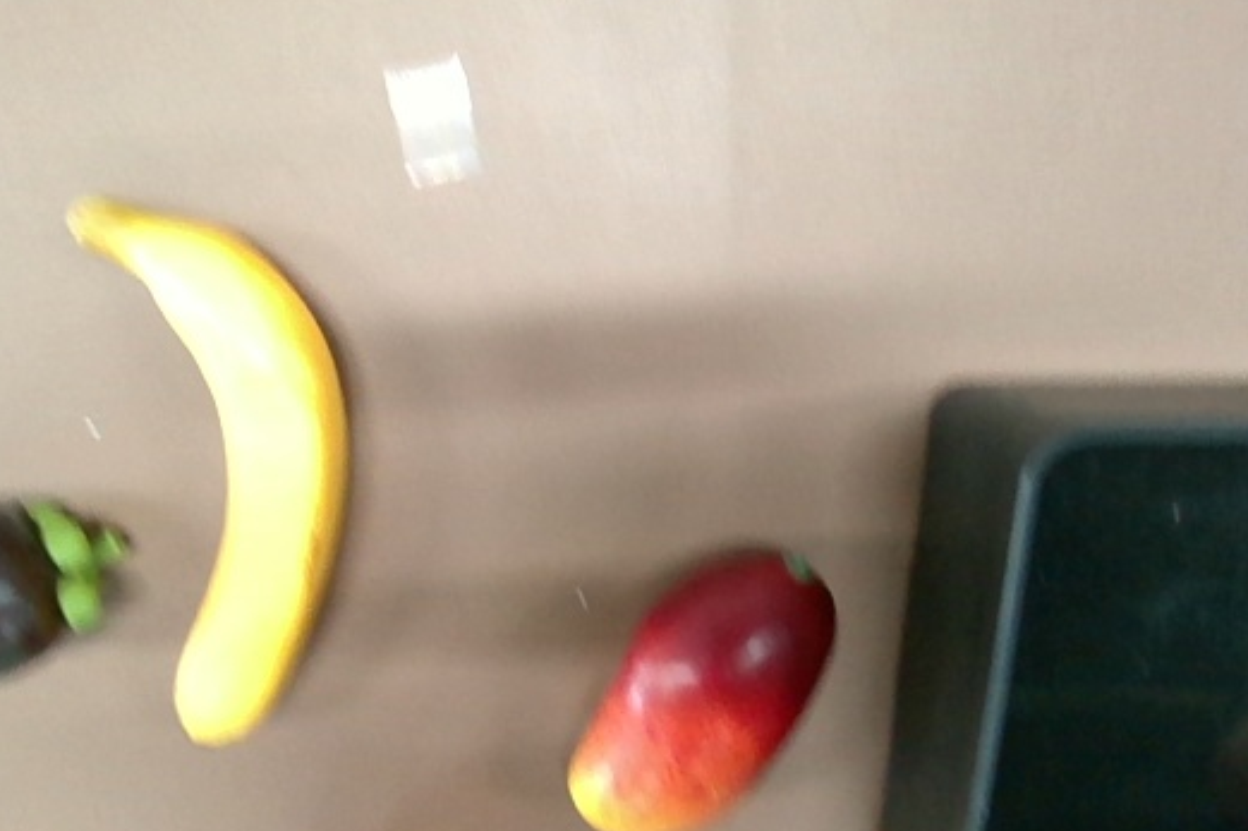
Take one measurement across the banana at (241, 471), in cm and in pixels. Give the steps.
Actual span ≈ 16.1 cm
Opposite edges: (185, 218), (288, 683)
Apparent span = √((288 - 185)² + (683 - 218)²) = 476 px
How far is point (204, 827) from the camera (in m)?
0.388
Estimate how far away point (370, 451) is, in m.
0.326
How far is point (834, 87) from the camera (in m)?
0.279
